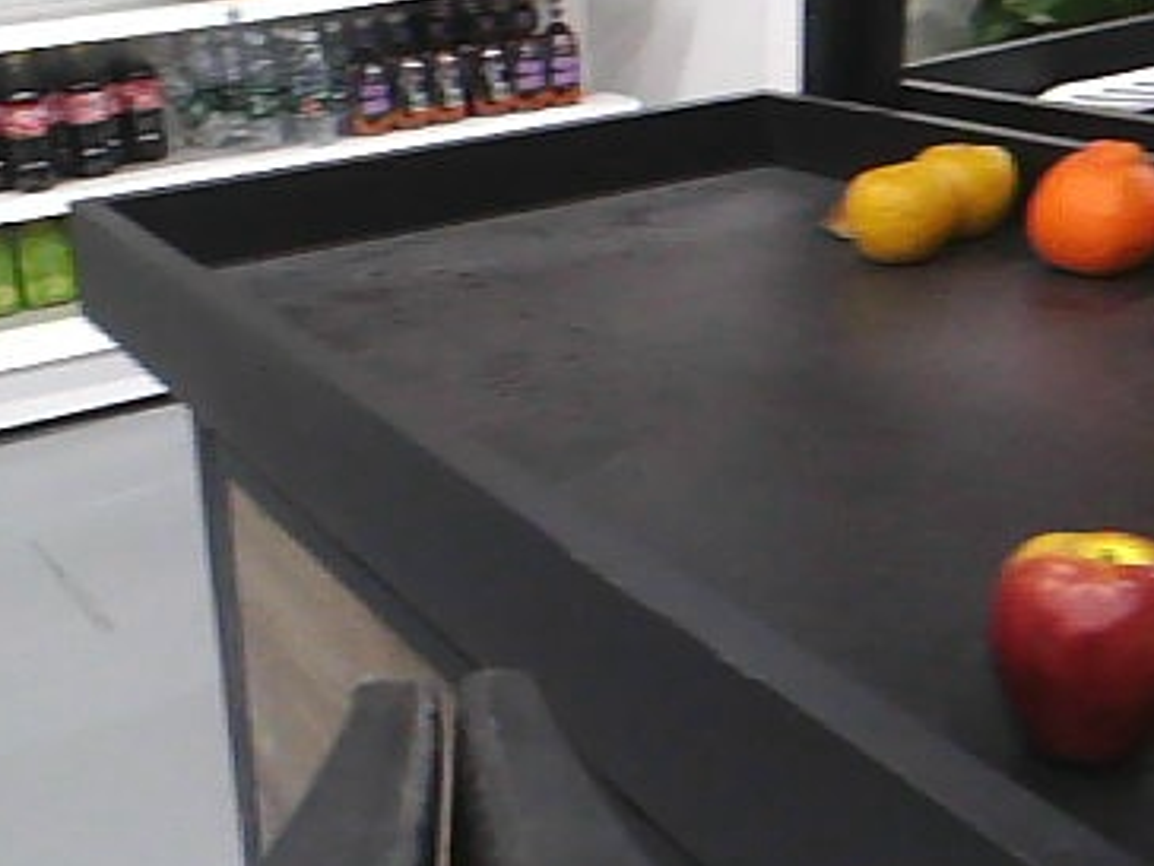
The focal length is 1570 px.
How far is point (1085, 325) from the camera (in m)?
1.042
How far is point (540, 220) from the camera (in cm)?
140.8
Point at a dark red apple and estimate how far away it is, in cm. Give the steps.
Pixel: (1101, 632)
Opposite edges: (1103, 531), (1103, 762)
Size in pixels = 762 - 531 = 231 px
Actual size ≈ 8.3 cm
Distance = focal length · actual size / size in pixels = 1570 · 8.3 / 231 = 56.4 cm
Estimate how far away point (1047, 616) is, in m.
0.560
